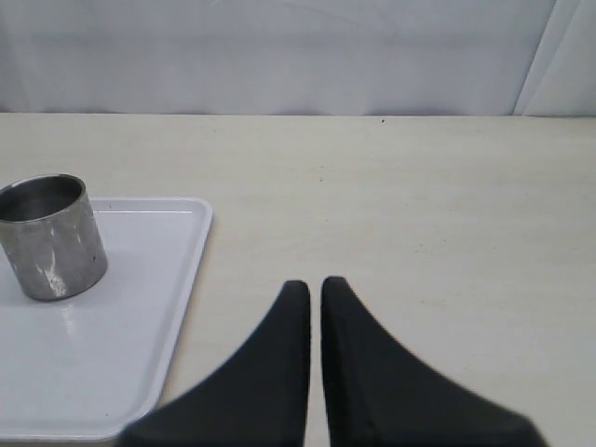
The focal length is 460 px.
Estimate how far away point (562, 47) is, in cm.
64.0
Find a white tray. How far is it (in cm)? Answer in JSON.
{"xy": [141, 318], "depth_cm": 36.3}
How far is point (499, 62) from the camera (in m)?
0.66
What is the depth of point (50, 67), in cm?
67.2
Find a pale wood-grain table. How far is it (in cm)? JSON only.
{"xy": [419, 186], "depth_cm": 53.4}
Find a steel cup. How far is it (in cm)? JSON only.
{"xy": [51, 237], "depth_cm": 35.3}
